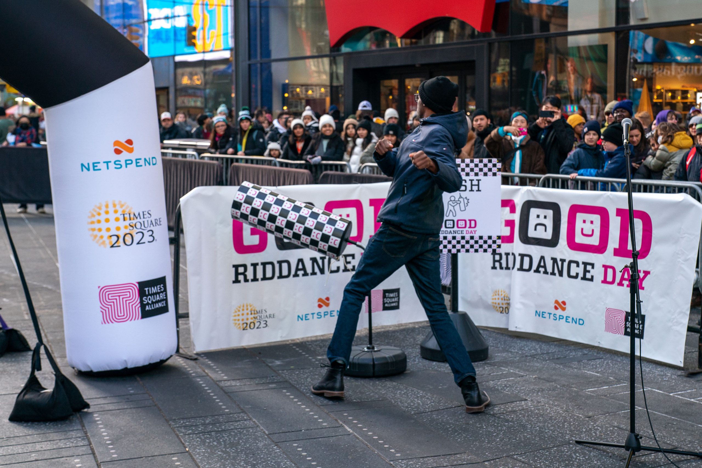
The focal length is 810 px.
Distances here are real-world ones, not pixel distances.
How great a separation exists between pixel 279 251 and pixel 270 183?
4.80 metres

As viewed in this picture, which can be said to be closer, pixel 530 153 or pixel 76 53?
pixel 76 53

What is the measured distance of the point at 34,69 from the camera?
17.3 feet

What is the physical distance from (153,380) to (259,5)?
17.0 m

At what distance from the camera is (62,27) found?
17.4 feet

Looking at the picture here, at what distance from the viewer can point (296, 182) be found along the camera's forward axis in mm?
11039

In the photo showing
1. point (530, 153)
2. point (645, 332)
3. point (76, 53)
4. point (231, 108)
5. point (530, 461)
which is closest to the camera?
point (530, 461)

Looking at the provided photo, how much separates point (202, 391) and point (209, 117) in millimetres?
15990

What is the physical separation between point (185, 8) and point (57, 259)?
16280mm

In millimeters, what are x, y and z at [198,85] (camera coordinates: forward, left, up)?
(25500, 4803, 4691)

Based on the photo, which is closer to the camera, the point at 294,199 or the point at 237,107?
the point at 294,199

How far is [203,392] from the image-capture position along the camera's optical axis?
5641 millimetres

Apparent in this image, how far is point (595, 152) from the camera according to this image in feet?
29.0

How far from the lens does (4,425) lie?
16.4ft

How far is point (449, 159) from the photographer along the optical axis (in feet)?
17.1

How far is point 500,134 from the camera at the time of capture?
32.8 ft

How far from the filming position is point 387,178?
8.84 m

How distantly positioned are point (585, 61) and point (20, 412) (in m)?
11.1

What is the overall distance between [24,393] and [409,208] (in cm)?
272

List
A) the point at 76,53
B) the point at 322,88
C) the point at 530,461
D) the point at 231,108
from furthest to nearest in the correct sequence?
the point at 231,108 > the point at 322,88 > the point at 76,53 > the point at 530,461

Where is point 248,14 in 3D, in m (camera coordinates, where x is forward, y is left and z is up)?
(21.61, 2.75, 5.87)

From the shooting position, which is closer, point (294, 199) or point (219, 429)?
point (219, 429)

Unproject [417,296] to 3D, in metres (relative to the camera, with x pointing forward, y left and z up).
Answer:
(7.20, -0.59, -0.56)
